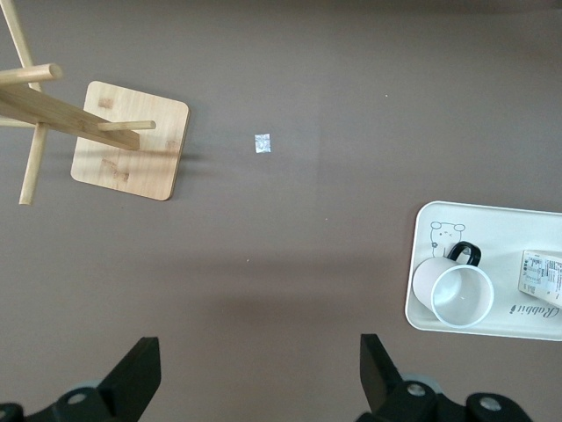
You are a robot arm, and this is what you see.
Suppose the right side of the image were blacked out. Would the cup be hidden?
yes

Were the cup exchanged with an item placed at the very middle of the picture, in which direction, right or left, would the cup be carried?
left

